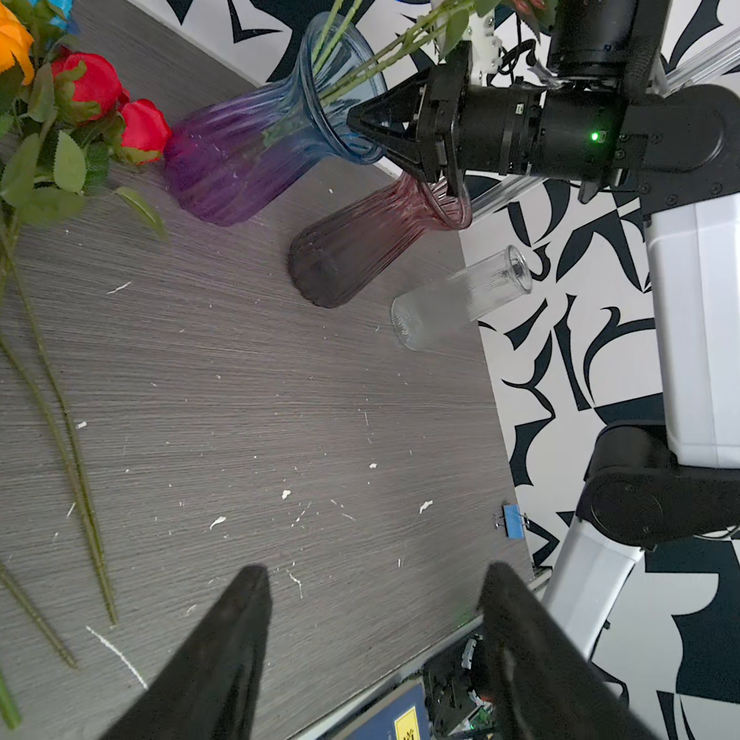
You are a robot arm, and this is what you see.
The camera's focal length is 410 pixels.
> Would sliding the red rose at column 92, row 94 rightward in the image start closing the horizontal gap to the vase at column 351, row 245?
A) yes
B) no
A
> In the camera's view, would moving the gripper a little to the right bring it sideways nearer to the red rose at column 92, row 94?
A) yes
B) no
B
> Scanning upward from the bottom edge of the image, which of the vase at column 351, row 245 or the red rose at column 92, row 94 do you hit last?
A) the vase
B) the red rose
B
